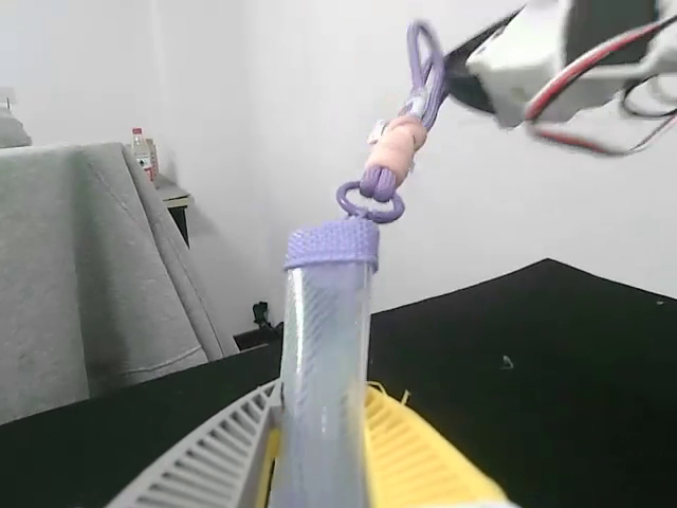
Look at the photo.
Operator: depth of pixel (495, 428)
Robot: 39 cm
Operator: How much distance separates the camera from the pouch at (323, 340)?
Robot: 14 cm
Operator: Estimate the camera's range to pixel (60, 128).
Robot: 176 cm
